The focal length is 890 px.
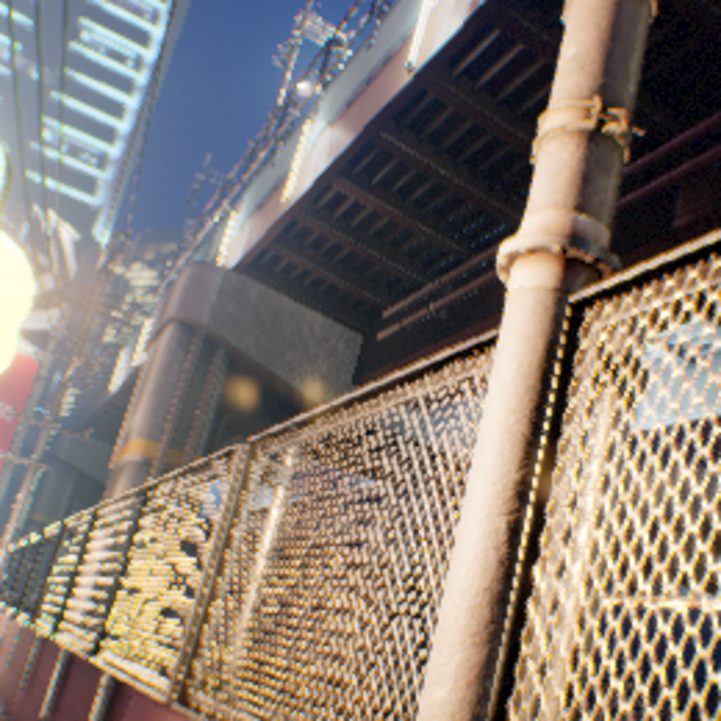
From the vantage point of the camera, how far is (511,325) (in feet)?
6.42

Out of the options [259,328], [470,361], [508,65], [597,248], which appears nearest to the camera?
[597,248]

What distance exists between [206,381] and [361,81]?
7.90 metres

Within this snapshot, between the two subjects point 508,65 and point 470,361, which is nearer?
point 470,361

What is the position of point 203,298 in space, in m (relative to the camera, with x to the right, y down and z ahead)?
(-3.38, -1.30, 20.04)

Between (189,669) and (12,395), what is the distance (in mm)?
29564

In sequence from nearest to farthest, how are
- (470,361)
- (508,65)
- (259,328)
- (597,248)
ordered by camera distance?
(597,248) → (470,361) → (508,65) → (259,328)

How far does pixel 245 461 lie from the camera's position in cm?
393

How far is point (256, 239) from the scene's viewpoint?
1908 centimetres

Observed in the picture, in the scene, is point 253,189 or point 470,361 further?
point 253,189

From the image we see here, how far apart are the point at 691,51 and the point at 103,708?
9.84 meters

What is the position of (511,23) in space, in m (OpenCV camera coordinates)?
(1.91, -4.11, 11.22)

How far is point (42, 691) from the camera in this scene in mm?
8624

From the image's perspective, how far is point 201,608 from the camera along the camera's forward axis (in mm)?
3727

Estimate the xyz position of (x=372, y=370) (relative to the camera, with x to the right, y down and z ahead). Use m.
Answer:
(0.35, 0.29, 20.11)

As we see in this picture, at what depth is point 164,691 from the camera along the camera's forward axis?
399 cm

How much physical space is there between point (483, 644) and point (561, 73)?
4.50 ft

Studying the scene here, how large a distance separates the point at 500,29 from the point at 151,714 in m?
9.42

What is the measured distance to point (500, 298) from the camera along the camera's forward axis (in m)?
15.6

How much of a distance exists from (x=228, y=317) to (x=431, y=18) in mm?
9100

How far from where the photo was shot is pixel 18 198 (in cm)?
5896

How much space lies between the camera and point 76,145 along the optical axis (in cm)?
6126
